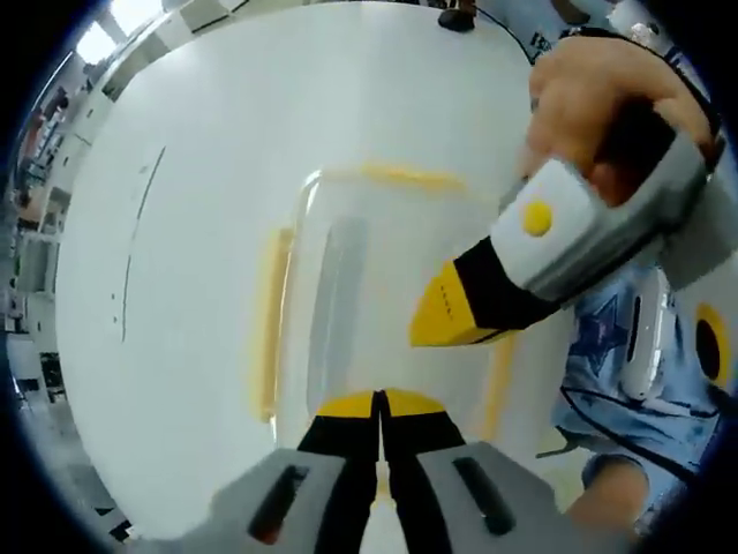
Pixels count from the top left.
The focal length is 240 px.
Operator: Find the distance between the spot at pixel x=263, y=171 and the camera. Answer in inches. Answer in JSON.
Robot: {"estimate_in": 8.4}
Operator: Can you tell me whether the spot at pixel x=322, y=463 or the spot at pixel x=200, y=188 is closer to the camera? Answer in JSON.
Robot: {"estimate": "spot at pixel x=322, y=463"}
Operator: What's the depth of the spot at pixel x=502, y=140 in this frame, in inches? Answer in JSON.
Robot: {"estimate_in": 8.6}
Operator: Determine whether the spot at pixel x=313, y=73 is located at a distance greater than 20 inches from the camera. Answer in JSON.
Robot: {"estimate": false}
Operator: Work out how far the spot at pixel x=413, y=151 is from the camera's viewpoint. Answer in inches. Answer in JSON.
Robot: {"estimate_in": 8.4}
